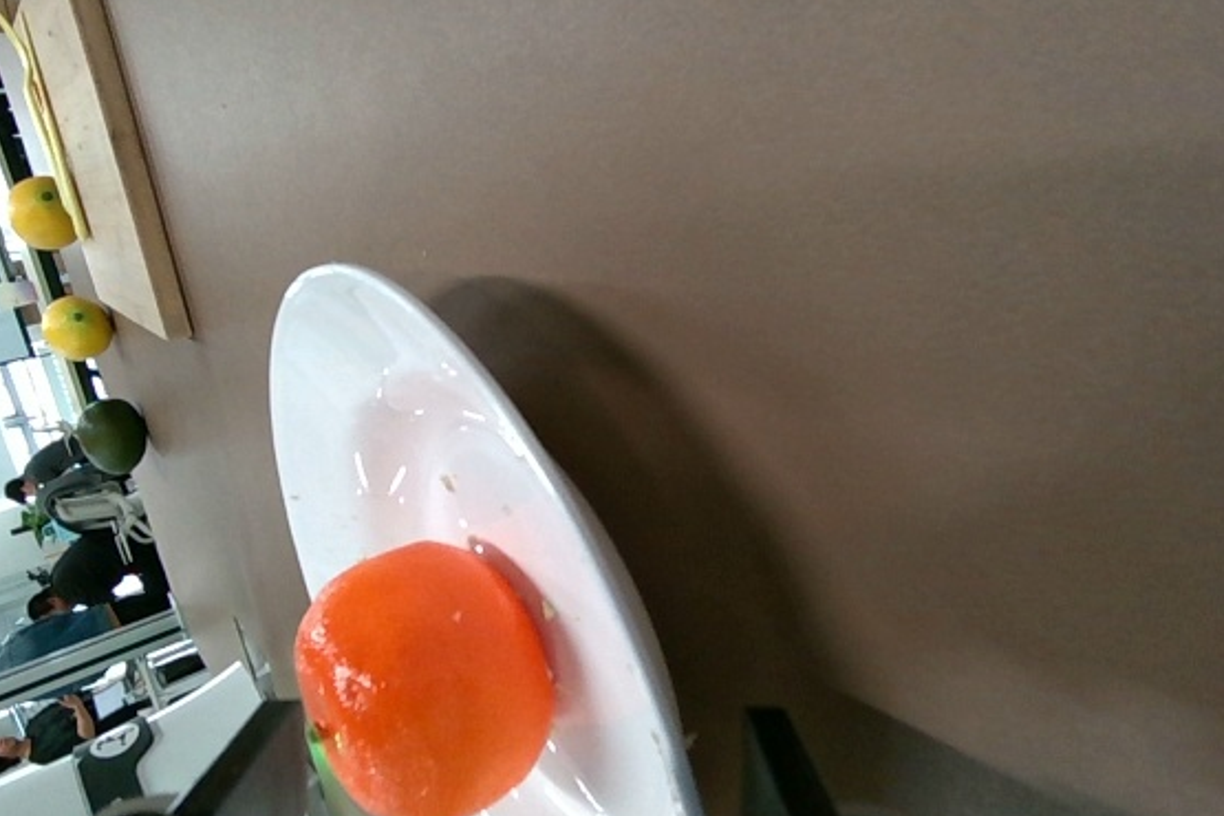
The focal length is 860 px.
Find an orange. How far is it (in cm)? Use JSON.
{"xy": [420, 660], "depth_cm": 20.1}
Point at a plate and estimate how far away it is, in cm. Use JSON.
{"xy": [400, 442], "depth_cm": 25.4}
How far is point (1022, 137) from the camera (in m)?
0.095
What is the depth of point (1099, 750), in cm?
11.0
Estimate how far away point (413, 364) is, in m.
0.219
